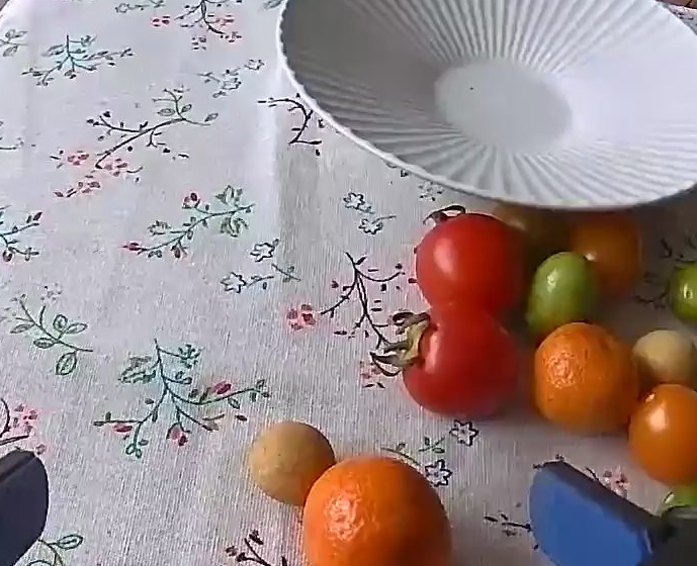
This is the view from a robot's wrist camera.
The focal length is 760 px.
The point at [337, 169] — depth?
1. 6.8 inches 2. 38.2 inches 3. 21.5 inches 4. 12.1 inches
4.
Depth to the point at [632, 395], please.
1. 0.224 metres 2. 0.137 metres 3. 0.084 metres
1.
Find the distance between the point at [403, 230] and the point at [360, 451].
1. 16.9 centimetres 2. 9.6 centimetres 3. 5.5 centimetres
2.
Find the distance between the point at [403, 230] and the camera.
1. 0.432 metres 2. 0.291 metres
2.
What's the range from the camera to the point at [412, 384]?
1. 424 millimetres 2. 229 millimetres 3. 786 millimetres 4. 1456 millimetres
2.
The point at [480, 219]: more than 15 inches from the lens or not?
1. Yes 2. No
2.
